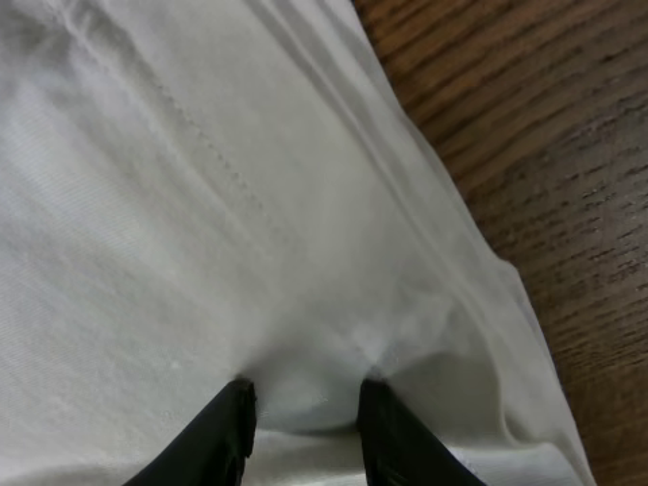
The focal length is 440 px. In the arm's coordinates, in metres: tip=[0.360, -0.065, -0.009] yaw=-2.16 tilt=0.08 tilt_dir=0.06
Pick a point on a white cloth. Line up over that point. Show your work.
White cloth: at (174, 223)
Spot straight below the gripper: (307, 395)
Error right in the image ≈ -0.024 m
Error up in the image ≈ 0.040 m
Image right, in the arm's axes = (cos(yaw), sin(yaw)) = (cos(-2.16), sin(-2.16)) = (-0.556, -0.831)
Image up, in the arm's axes = (-sin(yaw), cos(yaw)) = (0.831, -0.556)
Move = error right × image right + error up × image up = -0.024 × (-0.556, -0.831) + 0.040 × (0.831, -0.556) = (0.047, -0.002) m
Target = tip + move = (0.360, -0.065) + (0.047, -0.002) = (0.407, -0.067) m
Distance to move = √(0.047² + (-0.002)²) = 0.047 m
Lined up before the move (within 0.02 m)? 0.047 ≥ 0.02, so no
